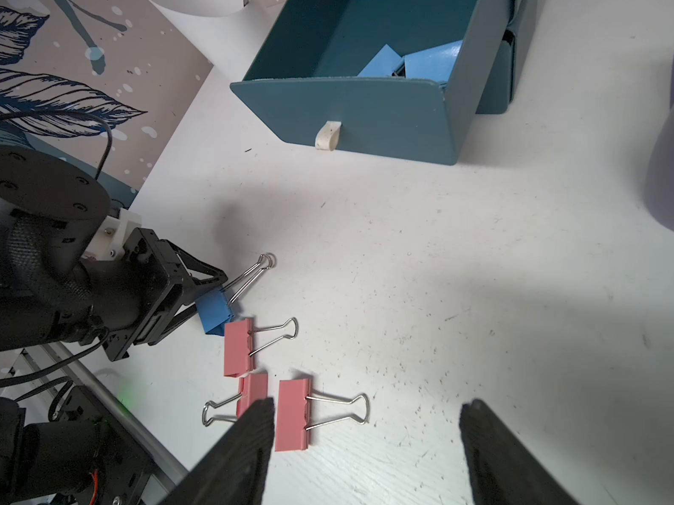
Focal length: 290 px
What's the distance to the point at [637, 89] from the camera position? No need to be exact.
It's about 22 cm away.

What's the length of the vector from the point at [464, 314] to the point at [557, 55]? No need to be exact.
About 27 cm, straight-line.

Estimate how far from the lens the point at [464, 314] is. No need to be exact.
Depth: 22 cm.

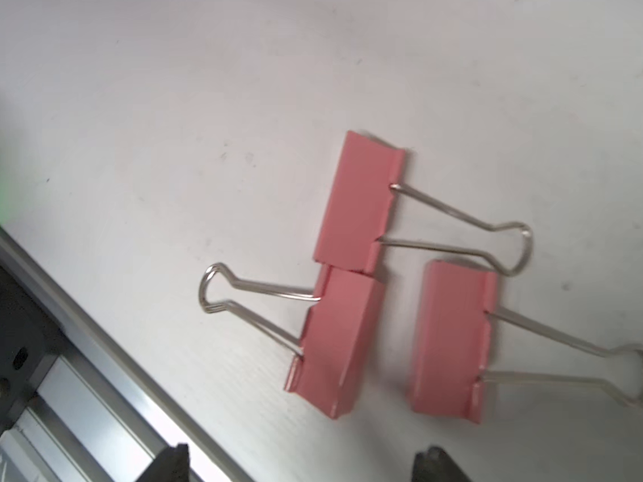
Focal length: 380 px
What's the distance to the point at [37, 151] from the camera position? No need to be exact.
It's about 21 cm away.

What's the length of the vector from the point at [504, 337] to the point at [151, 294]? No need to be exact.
About 15 cm, straight-line.

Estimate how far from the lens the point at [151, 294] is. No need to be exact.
Depth: 18 cm.

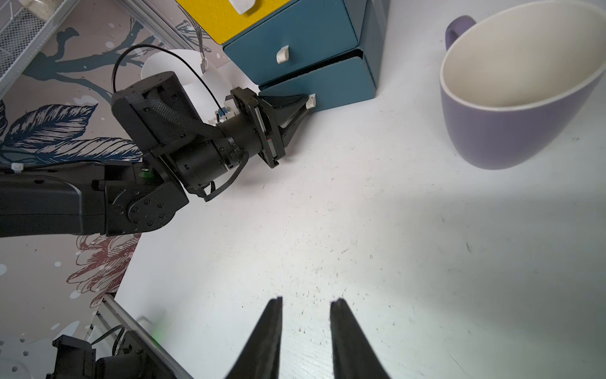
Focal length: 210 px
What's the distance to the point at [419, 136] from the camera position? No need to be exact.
It's about 26 cm away.

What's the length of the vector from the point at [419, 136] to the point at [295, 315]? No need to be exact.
About 26 cm, straight-line.

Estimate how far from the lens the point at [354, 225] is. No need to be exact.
Depth: 26 cm.

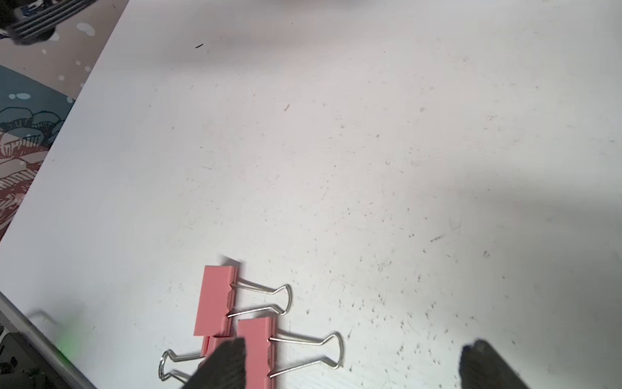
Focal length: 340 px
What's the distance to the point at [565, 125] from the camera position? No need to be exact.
It's about 21 cm away.

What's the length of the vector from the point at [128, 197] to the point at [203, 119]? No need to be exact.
About 12 cm, straight-line.

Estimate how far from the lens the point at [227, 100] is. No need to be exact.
Depth: 39 cm.

